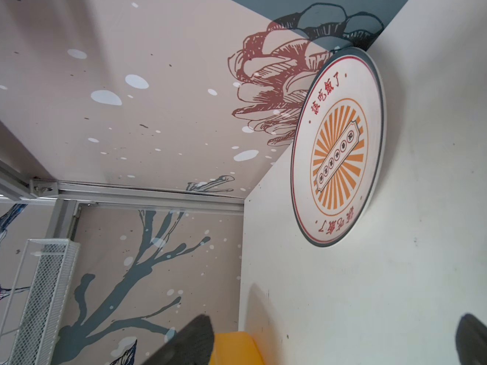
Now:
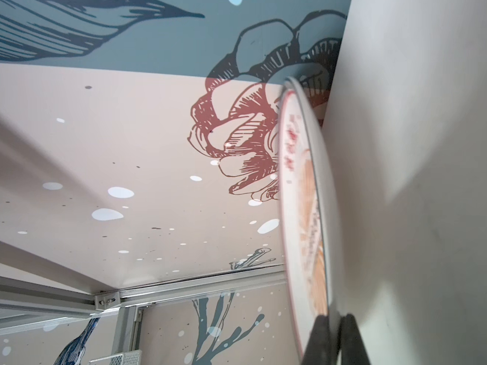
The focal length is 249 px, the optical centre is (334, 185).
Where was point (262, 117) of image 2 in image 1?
[295, 63]
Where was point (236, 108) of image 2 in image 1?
[279, 50]
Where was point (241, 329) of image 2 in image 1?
[186, 245]
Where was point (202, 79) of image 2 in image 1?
[268, 21]
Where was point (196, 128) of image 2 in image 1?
[240, 52]
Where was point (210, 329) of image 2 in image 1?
[154, 240]
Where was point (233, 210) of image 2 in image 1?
[225, 131]
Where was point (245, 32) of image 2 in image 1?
[316, 5]
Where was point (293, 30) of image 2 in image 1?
[347, 16]
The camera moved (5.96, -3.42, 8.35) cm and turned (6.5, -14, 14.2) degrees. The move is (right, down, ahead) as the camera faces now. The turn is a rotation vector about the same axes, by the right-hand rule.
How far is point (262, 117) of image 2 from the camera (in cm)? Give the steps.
In image 1: (295, 63)
Lens distortion: small, but non-square pixels can throw off triangulation
Estimated depth ≈ 20.7 cm
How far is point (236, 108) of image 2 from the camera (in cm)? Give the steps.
In image 1: (279, 50)
Lens distortion: small, but non-square pixels can throw off triangulation
Estimated depth ≈ 19.7 cm
